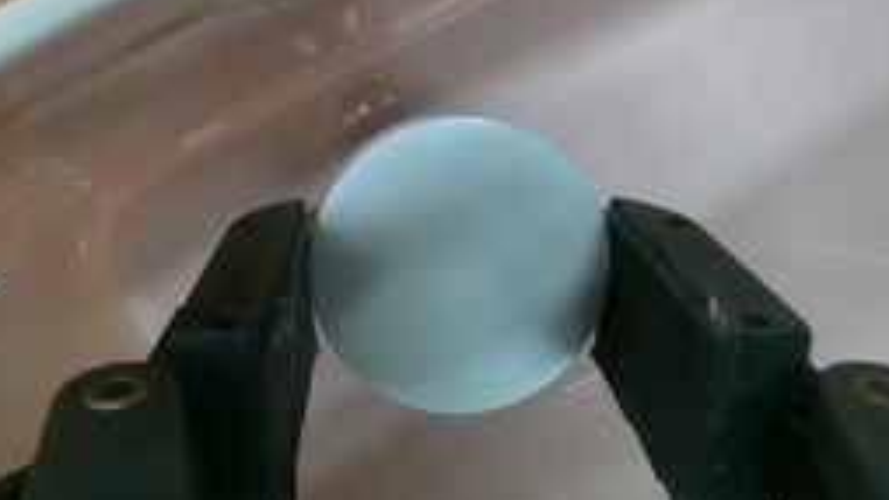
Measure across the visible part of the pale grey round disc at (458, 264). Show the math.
Real size ≈ 3.9 cm
Edge pixels: (458, 117), (458, 414)
Size in the image = 414 − 117 = 297 px
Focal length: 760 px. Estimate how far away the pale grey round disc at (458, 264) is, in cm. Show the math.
Depth = focal length × real size ÷ size in the image = 760 × 3.9 ÷ 297 = 10.0 cm
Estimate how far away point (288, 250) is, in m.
0.092
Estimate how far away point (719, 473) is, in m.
0.076
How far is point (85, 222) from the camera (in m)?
0.171
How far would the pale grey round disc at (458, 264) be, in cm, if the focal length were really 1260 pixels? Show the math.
Depth = focal length × real size ÷ size in the image = 1260 × 3.9 ÷ 297 = 16.5 cm
